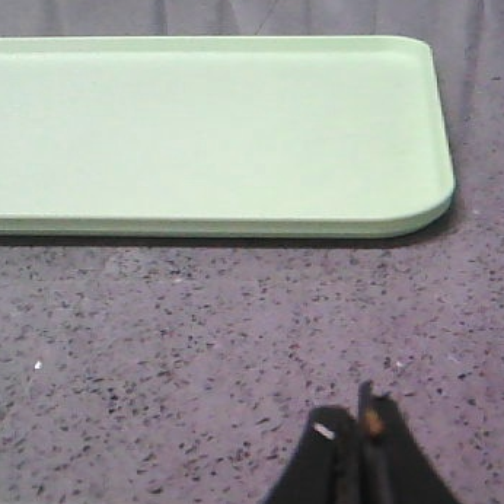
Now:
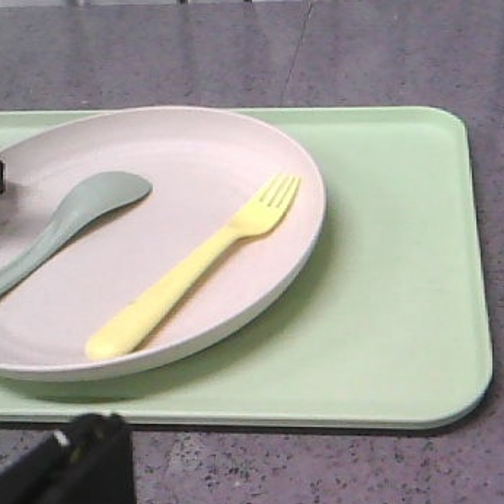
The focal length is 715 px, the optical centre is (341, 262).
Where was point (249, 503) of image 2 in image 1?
[190, 294]
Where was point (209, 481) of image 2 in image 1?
[147, 279]
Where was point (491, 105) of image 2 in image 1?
[456, 47]
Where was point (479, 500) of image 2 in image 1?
[439, 289]
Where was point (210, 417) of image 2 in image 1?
[153, 227]
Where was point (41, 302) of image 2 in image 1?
out of view
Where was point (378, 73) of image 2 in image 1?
[346, 29]
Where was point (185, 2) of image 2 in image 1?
out of view
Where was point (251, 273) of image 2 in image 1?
[207, 140]
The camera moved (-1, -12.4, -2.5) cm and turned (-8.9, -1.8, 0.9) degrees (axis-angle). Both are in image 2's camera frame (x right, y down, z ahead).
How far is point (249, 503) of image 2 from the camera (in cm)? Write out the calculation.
Match in image 1: (190, 294)
Lens distortion: small
Corrected for the turn = (190, 294) rotated by (8.9, 1.8, -0.9) degrees = (212, 185)
Parallax in y = 185 − 503 = -318 px
Pixels from centre = 185 − 262 = -77 px
Depth = (focal length × move down − pixels from centre × move ahead) / parallax = (715 × (-12.4) − (-77) × (-2.5)) / (-318) = (-8866 − 192.5) / (-318) = -9058.5 / (-318) = 28.5 cm
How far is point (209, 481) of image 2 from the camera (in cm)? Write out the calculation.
Match in image 1: (147, 279)
Lens distortion: small
Corrected for the turn = (147, 279) rotated by (8.9, 1.8, -0.9) degrees = (169, 171)
Parallax in y = 171 − 481 = -310 px
Pixels from centre = 171 − 262 = -91 px
Depth = (focal length × move down − pixels from centre × move ahead) / parallax = (715 × (-12.4) − (-91) × (-2.5)) / (-310) = (-8866 − 227.5) / (-310) = -9093.5 / (-310) = 29.3 cm
